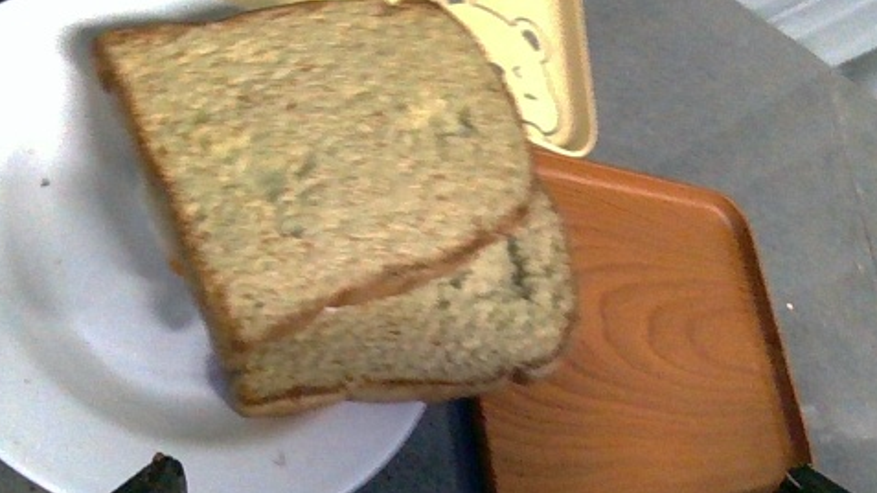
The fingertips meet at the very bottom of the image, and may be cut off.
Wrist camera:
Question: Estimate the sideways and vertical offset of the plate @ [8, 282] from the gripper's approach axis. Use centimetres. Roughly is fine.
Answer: 13 left, 3 down

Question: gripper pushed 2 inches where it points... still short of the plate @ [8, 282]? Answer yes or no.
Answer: Yes.

